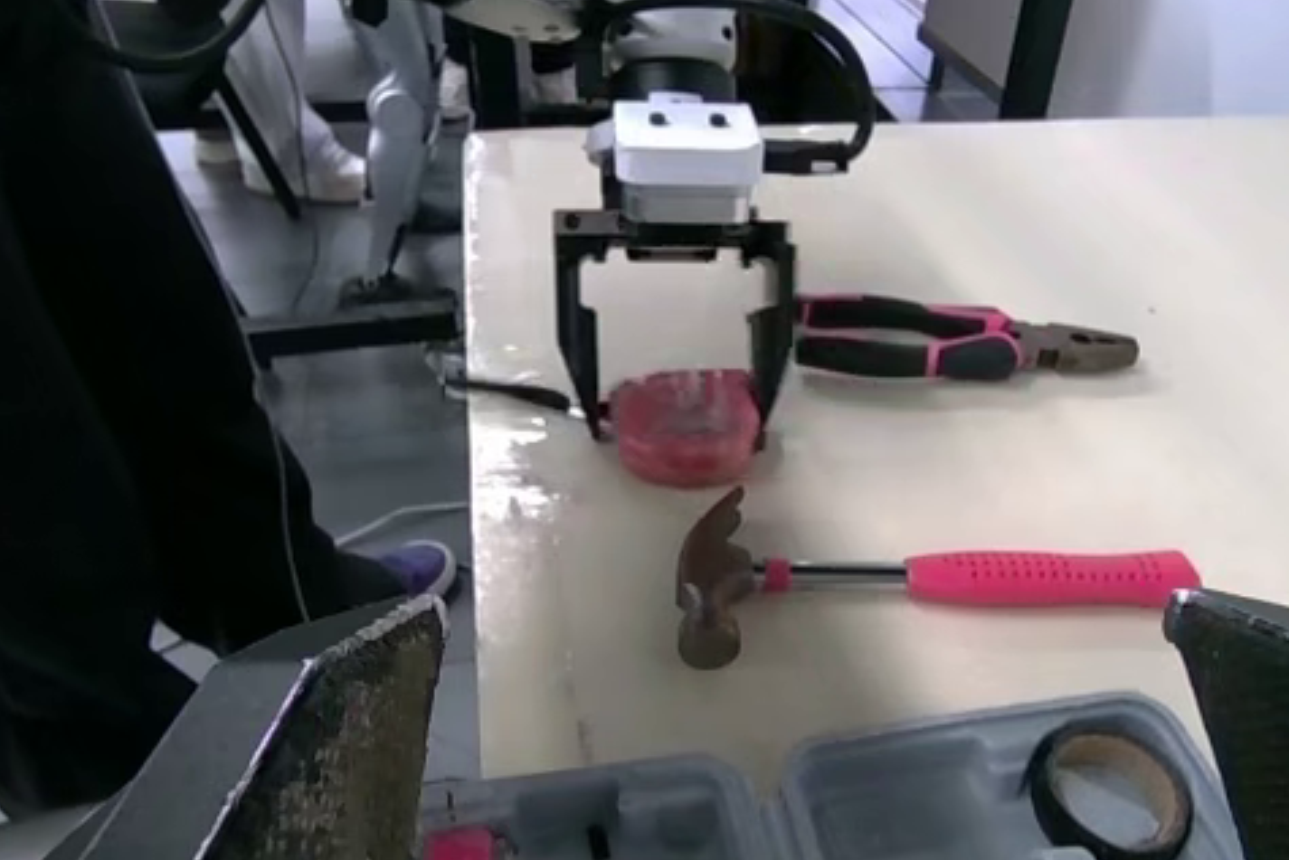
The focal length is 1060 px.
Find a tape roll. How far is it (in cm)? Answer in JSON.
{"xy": [1105, 747], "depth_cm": 29.7}
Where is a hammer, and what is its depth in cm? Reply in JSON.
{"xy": [720, 576], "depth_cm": 35.2}
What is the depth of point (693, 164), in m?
0.355
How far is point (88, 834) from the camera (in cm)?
6.2
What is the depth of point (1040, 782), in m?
0.289
